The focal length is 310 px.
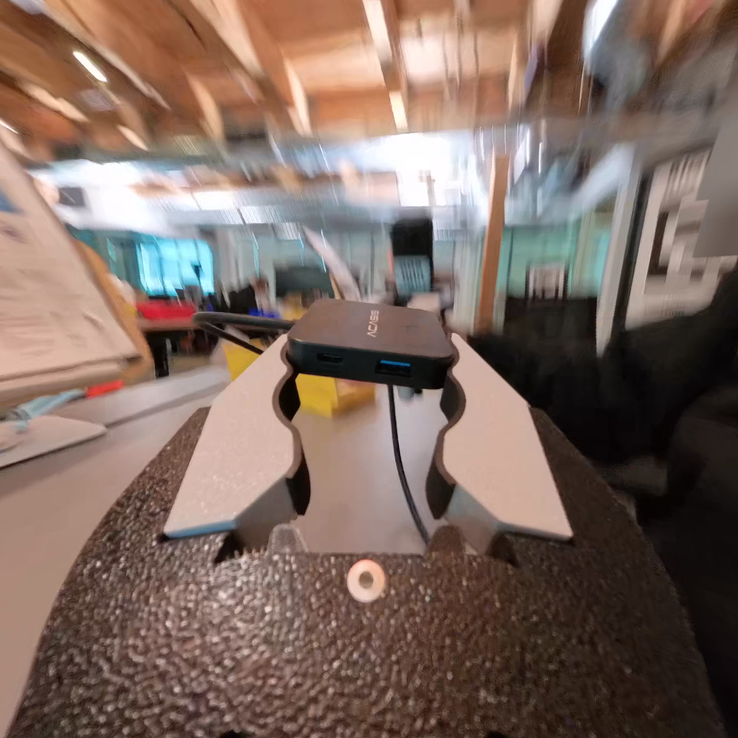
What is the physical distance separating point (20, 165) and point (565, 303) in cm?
203.9

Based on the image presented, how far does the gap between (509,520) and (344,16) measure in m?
4.268

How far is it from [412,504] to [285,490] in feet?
0.913

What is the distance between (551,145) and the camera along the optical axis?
3.012 metres

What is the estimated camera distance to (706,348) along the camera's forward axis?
30.3 cm

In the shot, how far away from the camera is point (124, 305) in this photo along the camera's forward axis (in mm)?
507

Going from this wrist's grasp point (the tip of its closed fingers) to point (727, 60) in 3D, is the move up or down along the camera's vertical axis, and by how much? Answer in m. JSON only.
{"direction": "up", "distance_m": 2.543}

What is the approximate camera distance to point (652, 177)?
59.7 centimetres

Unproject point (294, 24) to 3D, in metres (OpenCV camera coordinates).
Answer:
(-0.703, -3.258, 2.924)

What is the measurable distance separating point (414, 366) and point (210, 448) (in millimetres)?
68

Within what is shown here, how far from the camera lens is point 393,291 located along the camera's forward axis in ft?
1.111

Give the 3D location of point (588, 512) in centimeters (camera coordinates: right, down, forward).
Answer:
(4.6, 3.0, 6.4)

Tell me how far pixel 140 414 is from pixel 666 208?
1.036 m

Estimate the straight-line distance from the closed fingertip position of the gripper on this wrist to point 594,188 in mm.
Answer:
5465

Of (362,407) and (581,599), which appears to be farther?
(362,407)

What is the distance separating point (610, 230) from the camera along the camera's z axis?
4.288 meters

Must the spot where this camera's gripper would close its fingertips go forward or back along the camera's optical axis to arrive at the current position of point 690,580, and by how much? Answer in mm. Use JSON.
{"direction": "forward", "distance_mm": 90}

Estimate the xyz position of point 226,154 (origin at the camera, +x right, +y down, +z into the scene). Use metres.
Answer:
(-1.679, -2.531, 3.650)

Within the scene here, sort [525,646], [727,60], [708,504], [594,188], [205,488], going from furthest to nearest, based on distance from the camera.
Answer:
[594,188] > [727,60] > [708,504] > [205,488] > [525,646]

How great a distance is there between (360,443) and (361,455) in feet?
0.124

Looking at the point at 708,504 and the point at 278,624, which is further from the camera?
the point at 708,504

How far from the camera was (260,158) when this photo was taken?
3705mm

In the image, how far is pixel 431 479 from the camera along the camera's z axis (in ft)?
0.261

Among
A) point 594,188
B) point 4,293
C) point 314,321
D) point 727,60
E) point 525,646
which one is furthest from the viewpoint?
point 594,188

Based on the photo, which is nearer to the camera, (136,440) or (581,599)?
(581,599)

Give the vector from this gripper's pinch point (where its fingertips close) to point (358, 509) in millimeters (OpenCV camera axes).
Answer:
(-11, 157, 163)

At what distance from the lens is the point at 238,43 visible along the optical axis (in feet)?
8.873
